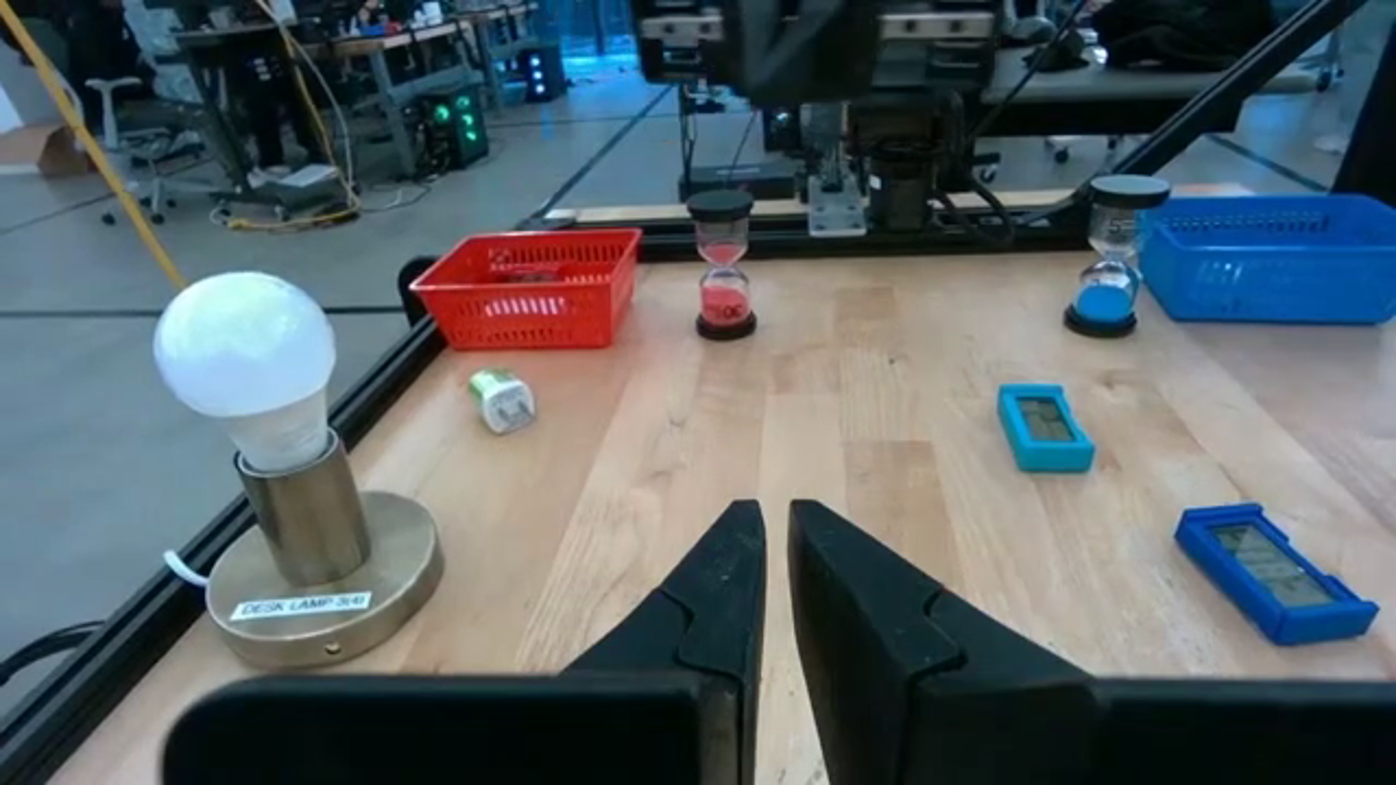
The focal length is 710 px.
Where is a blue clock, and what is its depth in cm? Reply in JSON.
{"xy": [1050, 443], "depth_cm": 36.1}
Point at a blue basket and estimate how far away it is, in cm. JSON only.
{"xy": [1253, 258], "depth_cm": 45.0}
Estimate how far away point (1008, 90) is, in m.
0.896
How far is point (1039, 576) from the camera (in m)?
0.307
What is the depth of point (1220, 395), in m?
0.410
